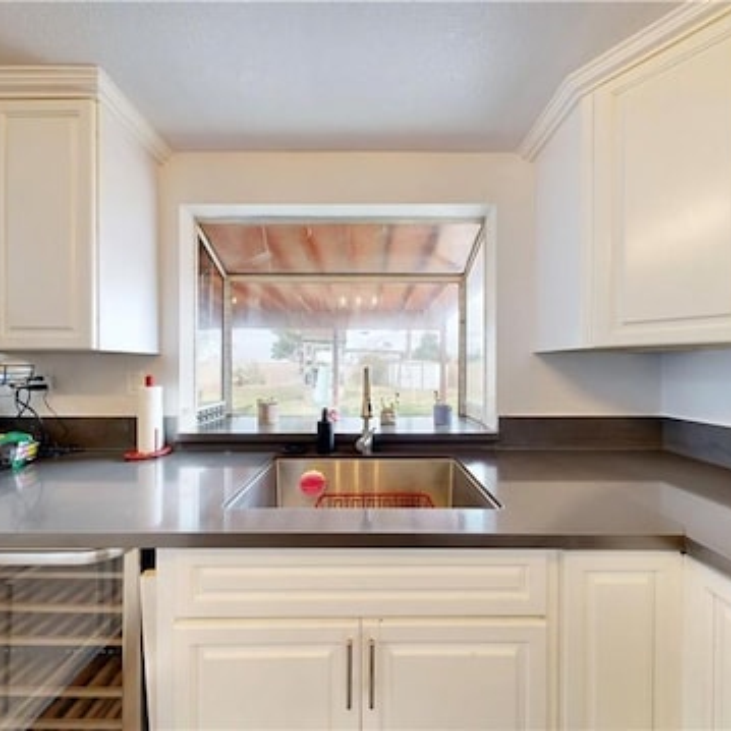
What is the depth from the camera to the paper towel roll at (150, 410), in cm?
172.9
